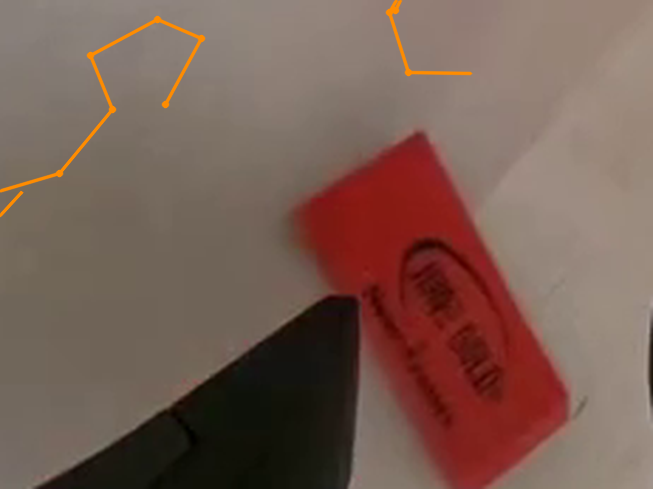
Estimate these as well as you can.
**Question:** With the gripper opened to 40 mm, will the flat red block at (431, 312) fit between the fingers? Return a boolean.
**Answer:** True

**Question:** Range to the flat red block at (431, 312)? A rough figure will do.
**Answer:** 119 mm

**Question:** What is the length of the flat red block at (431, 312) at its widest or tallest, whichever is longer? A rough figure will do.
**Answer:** 47 mm

